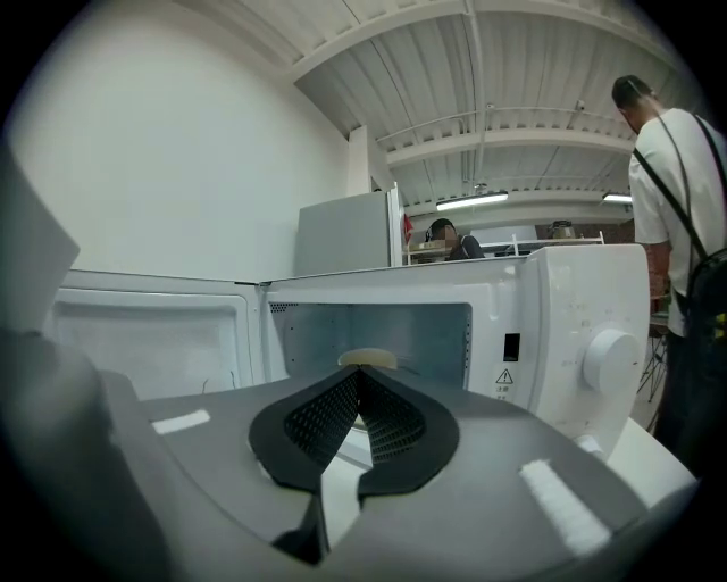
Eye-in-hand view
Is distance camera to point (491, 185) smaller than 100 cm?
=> no
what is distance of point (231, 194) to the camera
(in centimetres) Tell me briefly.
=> The z-distance from the camera to point (231, 194) is 60.5 cm.
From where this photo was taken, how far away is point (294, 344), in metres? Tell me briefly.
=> The depth of point (294, 344) is 0.290 m.
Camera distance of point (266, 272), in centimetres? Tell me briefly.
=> Seen from the camera, point (266, 272) lies at a depth of 76.9 cm.
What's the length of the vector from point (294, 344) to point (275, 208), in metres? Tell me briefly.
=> The real-world distance between point (294, 344) and point (275, 208) is approximately 0.826 m.
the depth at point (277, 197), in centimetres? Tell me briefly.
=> From the lens, point (277, 197) is about 82.6 cm away.
